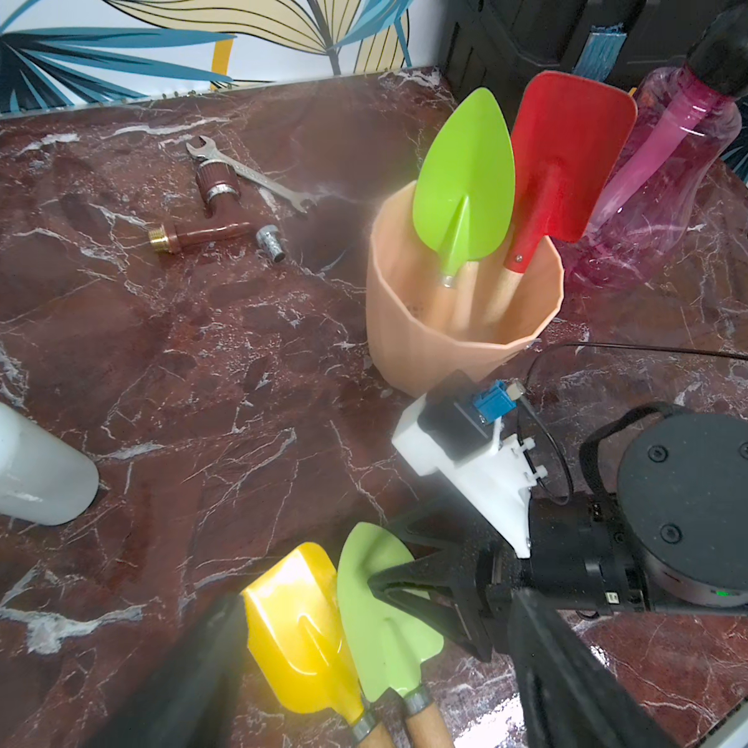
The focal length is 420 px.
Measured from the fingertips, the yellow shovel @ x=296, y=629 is 20.4 centimetres away.
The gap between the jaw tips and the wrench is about 44.3 centimetres.
